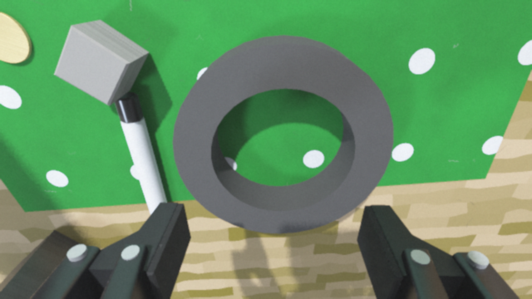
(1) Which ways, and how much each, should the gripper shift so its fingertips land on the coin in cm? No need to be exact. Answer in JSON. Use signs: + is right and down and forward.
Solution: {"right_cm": -13, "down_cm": -5, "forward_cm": 6}
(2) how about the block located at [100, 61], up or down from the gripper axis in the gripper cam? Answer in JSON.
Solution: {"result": "up"}
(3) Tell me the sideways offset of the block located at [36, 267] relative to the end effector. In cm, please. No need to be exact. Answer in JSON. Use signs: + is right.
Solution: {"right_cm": -16}
